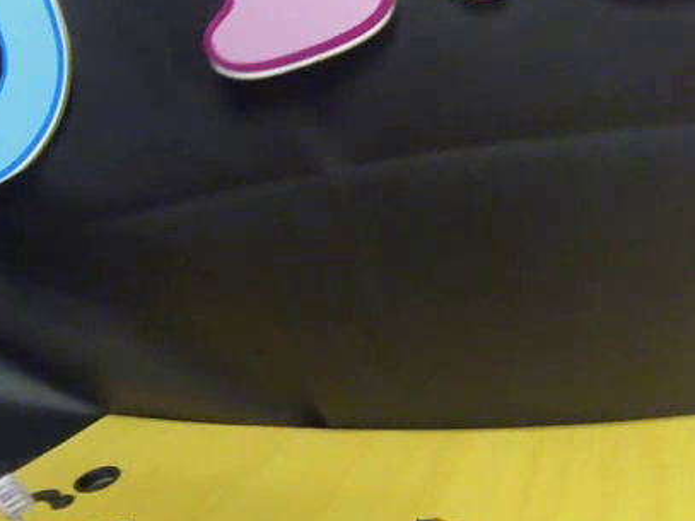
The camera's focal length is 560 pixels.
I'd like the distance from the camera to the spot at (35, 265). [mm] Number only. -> 463
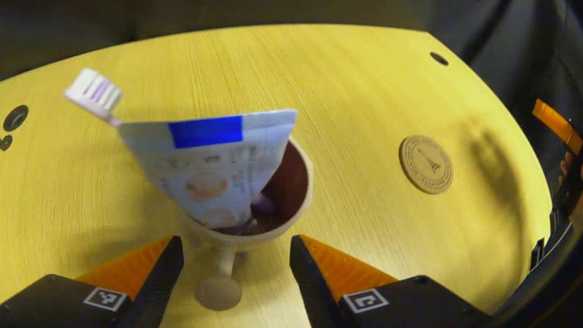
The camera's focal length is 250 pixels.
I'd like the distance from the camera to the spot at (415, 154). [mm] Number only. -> 285
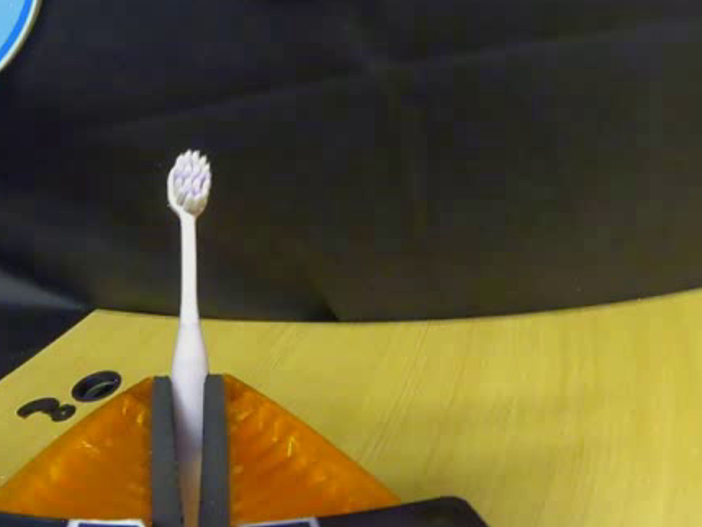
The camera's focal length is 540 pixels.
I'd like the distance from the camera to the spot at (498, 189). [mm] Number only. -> 313
